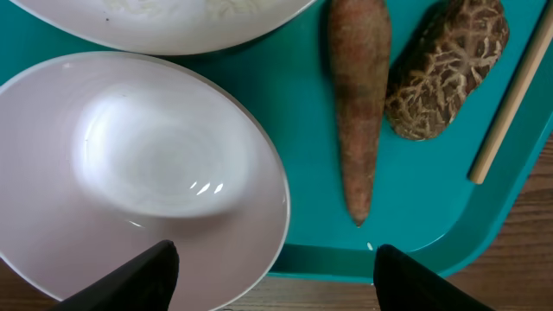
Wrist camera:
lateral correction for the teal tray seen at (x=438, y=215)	Right.
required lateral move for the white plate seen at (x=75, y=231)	Left.
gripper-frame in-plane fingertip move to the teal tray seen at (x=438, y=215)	Right 10 centimetres, down 4 centimetres.
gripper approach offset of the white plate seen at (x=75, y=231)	3 centimetres.
